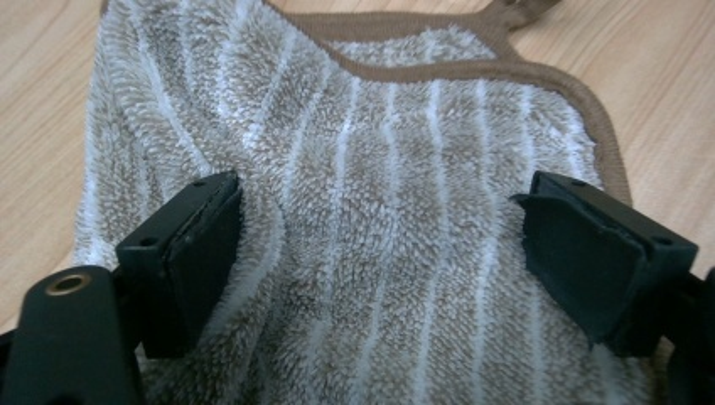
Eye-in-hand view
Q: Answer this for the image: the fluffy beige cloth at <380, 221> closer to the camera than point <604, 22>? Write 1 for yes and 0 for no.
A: 1
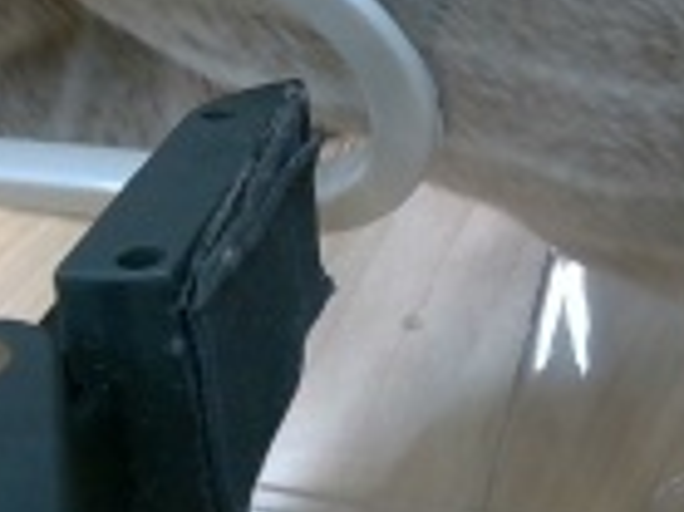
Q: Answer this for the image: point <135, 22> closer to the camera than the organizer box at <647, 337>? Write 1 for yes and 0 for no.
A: 1
